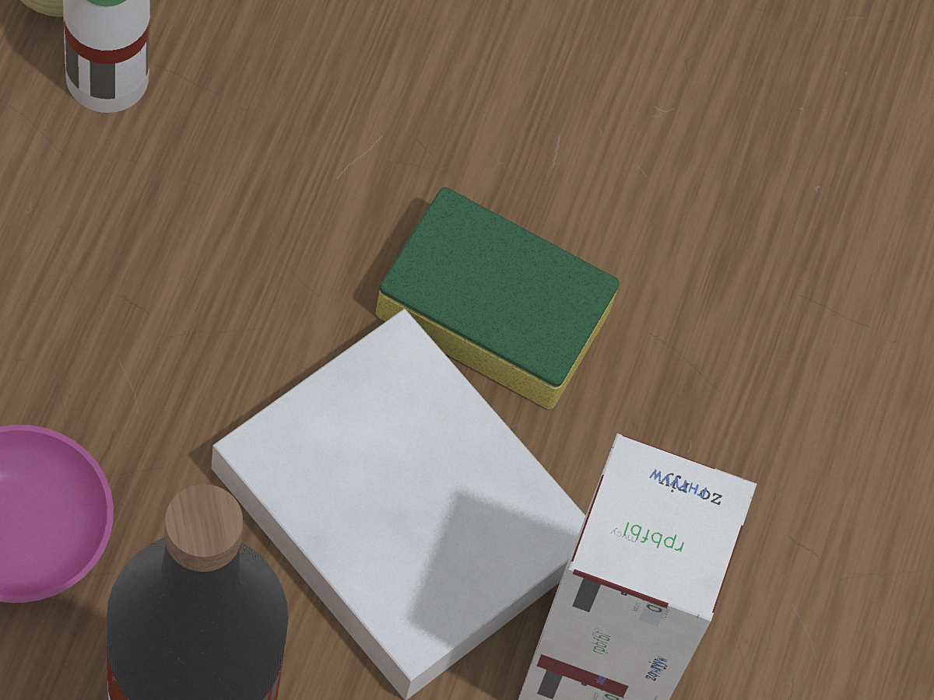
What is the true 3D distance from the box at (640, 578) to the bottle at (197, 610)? That's roughly 0.19 meters.
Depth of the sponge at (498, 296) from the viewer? About 1.55 meters.
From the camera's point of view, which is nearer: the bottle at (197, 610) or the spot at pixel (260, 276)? Closer: the bottle at (197, 610)
